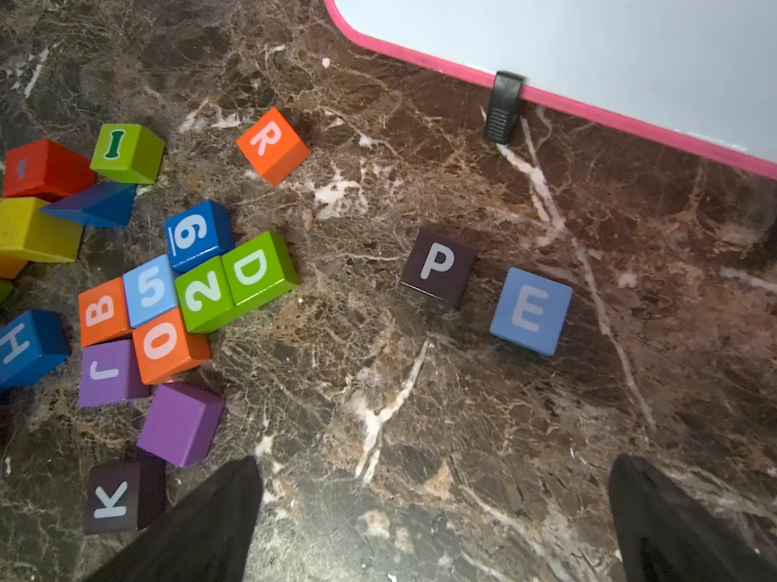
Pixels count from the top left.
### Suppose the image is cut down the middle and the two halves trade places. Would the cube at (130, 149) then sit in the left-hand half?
No

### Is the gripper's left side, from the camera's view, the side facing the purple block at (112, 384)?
Yes

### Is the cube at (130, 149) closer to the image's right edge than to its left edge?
No

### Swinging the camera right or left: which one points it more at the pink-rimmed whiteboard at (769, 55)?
Right

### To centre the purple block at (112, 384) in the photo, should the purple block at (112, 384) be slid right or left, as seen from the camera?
Right

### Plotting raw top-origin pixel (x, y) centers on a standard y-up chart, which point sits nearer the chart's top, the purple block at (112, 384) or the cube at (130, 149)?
The purple block

